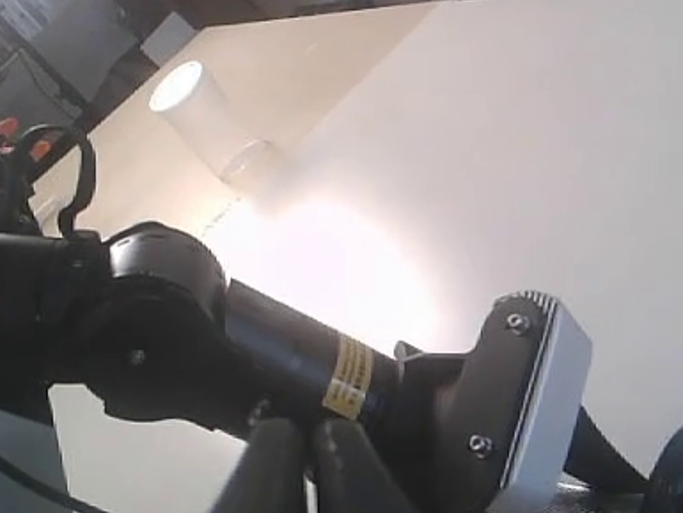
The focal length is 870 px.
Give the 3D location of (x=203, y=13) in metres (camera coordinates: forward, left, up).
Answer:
(3.029, 0.483, 0.848)

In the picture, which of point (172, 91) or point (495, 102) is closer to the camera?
point (495, 102)

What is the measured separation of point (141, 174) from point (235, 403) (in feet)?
3.947

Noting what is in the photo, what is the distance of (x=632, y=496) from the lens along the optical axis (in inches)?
14.71

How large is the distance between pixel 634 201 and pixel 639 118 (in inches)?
4.10

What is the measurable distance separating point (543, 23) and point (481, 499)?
0.703m

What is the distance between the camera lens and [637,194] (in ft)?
2.030

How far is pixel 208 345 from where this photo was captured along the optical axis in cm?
34.7

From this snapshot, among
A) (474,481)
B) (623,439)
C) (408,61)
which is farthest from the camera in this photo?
(408,61)

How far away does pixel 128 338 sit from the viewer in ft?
1.123

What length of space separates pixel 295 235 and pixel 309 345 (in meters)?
0.557

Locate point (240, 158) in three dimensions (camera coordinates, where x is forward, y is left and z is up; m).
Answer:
(1.182, 0.138, 0.133)

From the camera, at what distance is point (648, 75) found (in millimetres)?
725

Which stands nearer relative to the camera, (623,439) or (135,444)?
(623,439)

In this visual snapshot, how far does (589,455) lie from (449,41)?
77.2 cm

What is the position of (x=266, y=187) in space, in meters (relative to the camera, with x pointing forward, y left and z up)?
(1.072, 0.092, 0.085)

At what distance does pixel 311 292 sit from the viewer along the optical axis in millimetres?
802

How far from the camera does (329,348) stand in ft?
1.199

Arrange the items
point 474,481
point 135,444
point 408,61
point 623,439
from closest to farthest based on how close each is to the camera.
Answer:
point 474,481, point 623,439, point 135,444, point 408,61

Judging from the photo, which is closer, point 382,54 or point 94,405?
point 94,405

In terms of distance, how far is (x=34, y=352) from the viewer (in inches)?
13.85

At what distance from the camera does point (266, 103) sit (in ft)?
4.397

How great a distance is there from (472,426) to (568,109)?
19.36 inches
